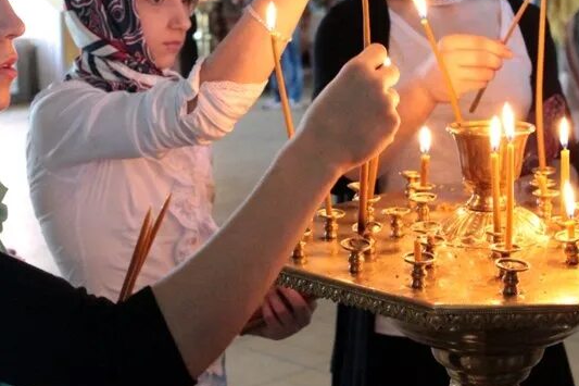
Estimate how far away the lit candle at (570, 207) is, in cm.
172.6
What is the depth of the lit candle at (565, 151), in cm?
182.4
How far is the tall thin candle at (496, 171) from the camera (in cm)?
166.8
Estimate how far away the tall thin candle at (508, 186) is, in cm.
164.0
